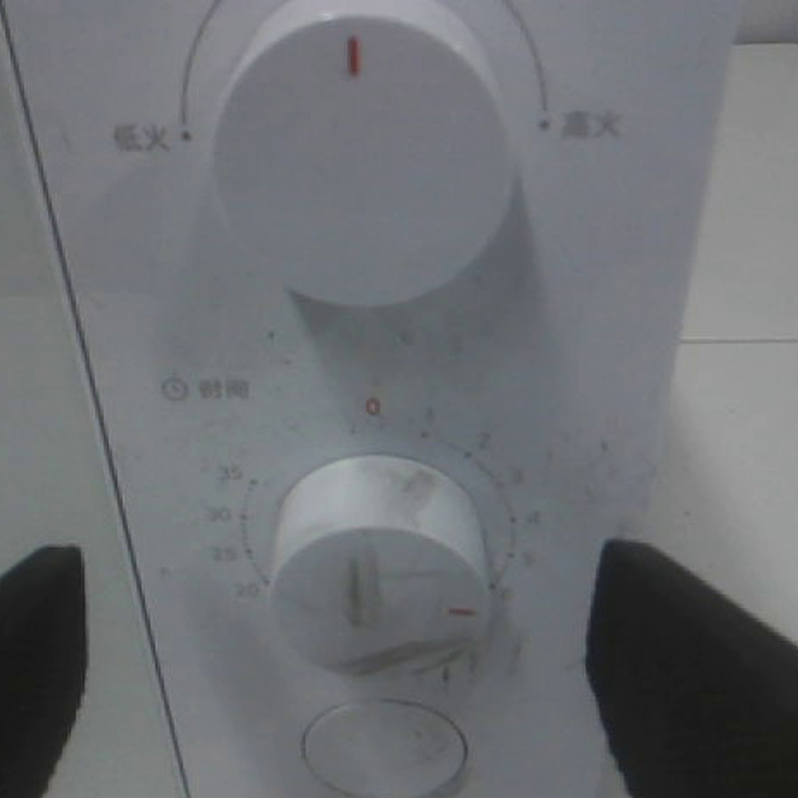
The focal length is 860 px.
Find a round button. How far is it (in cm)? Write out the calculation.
Pixel: (386, 752)
Opposite edges: (303, 750), (465, 750)
Apparent size = 465 - 303 = 162 px
Real size: about 3.5 cm
Depth = focal length * real size / apparent size = 860 * 3.5 / 162 = 18.6 cm
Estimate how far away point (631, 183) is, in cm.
12.1
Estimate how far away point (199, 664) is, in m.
0.179
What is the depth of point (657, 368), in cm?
13.6
